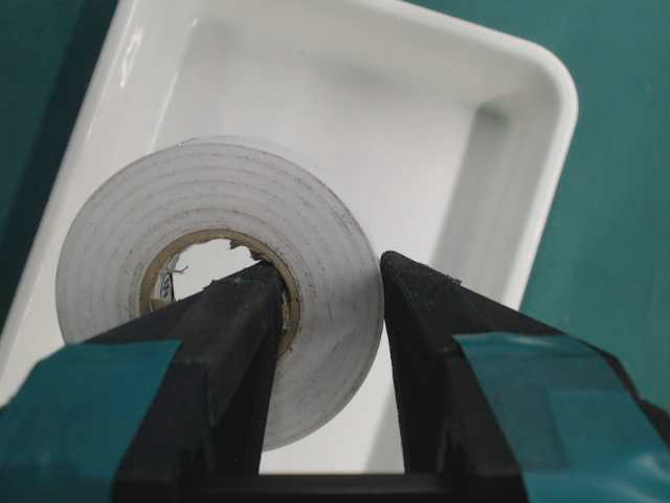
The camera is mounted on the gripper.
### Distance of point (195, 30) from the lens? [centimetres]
About 35.7 cm.

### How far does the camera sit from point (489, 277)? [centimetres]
About 32.8 cm.

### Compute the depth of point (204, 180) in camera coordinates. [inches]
About 5.5 in.

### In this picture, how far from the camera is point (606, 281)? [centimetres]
About 35.1 cm.

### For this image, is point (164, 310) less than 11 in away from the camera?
Yes.

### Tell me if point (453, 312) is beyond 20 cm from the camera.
No.

